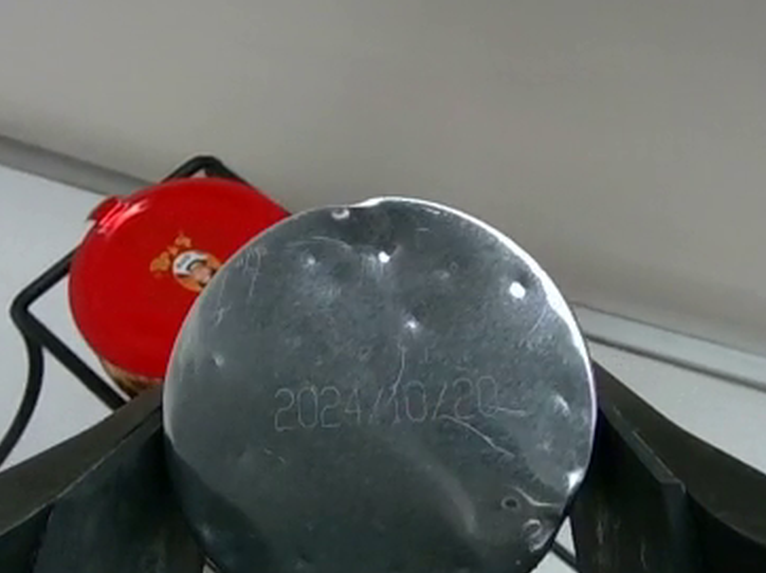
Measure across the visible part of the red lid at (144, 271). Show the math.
Actual size: about 5.9 cm
Edges: (90, 344), (217, 177)
Size in the image = sqrt((217 - 90)^2 + (344 - 177)^2) = 210 px
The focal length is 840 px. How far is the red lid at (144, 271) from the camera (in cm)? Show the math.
Depth = focal length * actual size / size in the image = 840 * 5.9 / 210 = 23.6 cm
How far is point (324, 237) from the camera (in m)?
0.110
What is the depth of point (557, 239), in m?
0.509
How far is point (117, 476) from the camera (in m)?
0.096
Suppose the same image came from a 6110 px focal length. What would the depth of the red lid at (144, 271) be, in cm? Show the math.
Depth = focal length * actual size / size in the image = 6110 * 5.9 / 210 = 171.7 cm
